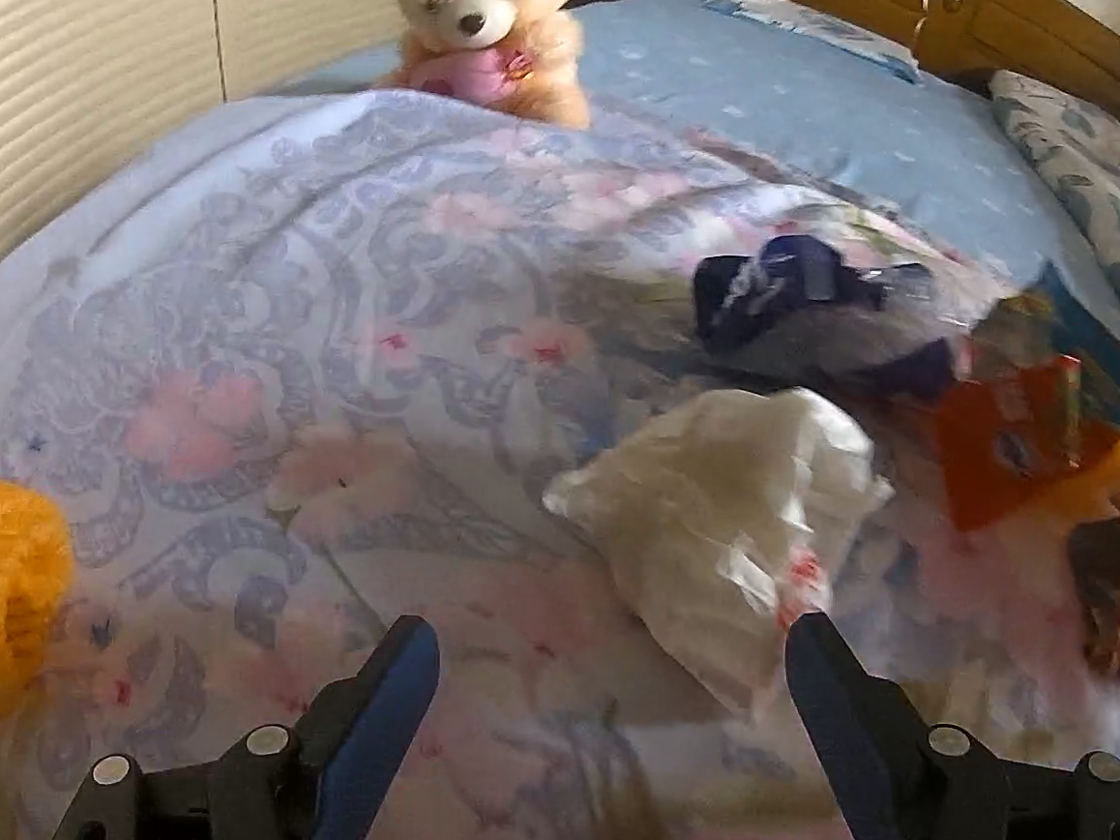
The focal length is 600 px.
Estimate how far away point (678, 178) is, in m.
0.30
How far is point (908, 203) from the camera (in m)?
0.57
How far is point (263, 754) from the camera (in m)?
0.07
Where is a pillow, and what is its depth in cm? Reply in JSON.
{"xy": [745, 4], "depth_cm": 133.5}
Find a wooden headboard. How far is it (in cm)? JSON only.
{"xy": [971, 16], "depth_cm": 127.2}
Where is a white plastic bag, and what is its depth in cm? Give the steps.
Location: (723, 519)
Opposite edges: (636, 613), (859, 428)
Span in pixels = sqrt((859 - 636)^2 + (613 - 428)^2) = 290 px
Real span: about 6.4 cm
Depth = focal length * real span / span in pixels = 600 * 6.4 / 290 = 13.2 cm
